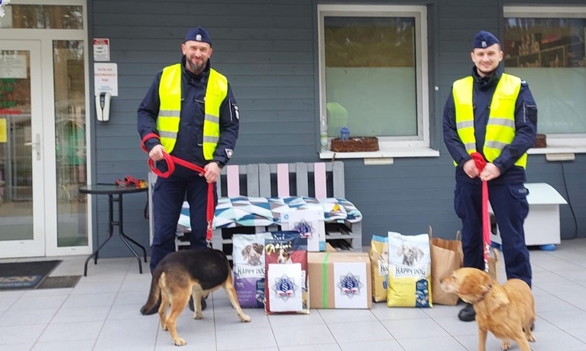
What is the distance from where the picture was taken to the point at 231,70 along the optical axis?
5869mm

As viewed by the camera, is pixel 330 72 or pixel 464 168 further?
pixel 330 72

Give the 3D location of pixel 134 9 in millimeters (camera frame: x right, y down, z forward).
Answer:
(-1385, -1448, 5709)

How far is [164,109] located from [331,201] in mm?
2025

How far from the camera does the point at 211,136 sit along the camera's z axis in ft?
12.8

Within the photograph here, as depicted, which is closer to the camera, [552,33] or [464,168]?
[464,168]

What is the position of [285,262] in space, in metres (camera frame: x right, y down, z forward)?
(-0.05, 0.53, 3.93)

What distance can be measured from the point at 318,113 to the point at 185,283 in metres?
2.90

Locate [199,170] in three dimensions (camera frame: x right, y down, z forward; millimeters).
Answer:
(-551, -29, 3830)

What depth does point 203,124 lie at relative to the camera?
3.89m

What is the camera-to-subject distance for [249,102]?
5912 millimetres

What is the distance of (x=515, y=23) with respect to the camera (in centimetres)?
648

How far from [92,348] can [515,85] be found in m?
2.68

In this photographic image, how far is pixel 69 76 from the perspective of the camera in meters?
5.84

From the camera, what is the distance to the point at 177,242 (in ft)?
16.9

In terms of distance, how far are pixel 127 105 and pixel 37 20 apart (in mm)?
1095

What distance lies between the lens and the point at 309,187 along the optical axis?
19.4 feet

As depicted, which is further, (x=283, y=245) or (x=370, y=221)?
(x=370, y=221)

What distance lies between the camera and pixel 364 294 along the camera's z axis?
13.3ft

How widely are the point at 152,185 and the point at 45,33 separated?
1715 millimetres

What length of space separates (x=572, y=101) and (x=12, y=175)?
547 centimetres
